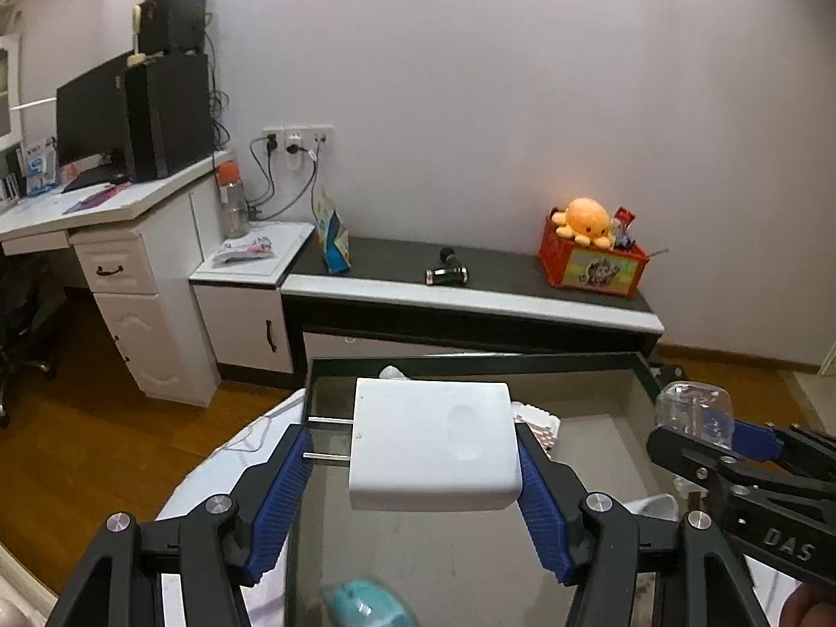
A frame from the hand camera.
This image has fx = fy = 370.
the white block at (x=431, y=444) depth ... 10.0 centimetres.
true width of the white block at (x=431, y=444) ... 4.7 centimetres.
